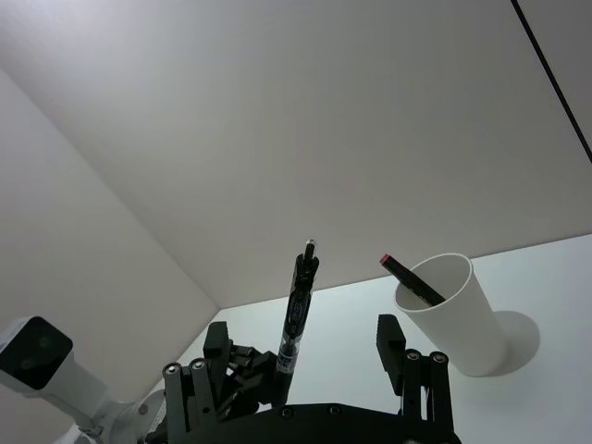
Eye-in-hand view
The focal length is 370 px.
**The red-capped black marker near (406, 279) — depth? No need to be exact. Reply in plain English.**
I'd say 40 centimeters.

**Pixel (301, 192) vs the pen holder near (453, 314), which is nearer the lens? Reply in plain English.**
The pen holder near (453, 314) is nearer the lens.

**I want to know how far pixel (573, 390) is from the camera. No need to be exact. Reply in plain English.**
I'd say 34 centimeters.

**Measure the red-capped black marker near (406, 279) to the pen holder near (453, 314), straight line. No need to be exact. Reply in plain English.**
~7 centimeters

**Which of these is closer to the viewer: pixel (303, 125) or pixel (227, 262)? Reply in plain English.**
Pixel (303, 125) is nearer.

